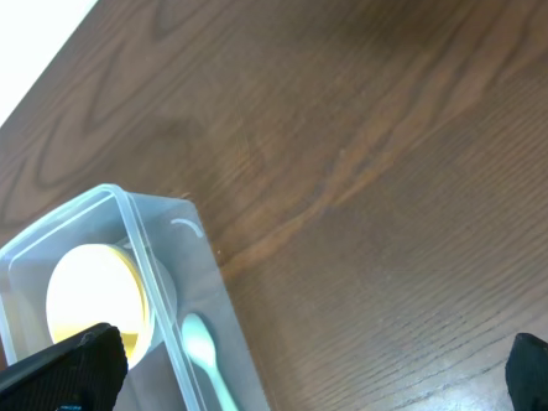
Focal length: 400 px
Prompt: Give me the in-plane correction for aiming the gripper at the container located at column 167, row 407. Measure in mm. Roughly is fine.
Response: 147 mm to the left; 277 mm down.

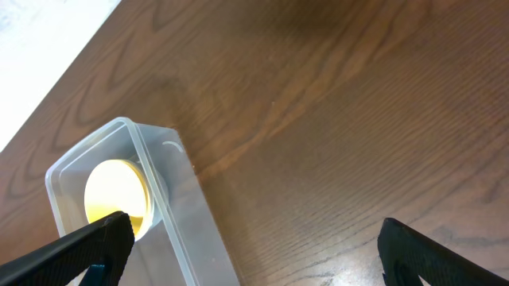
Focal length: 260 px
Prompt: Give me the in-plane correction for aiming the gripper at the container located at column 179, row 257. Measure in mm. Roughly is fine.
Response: 78 mm to the left; 155 mm down.

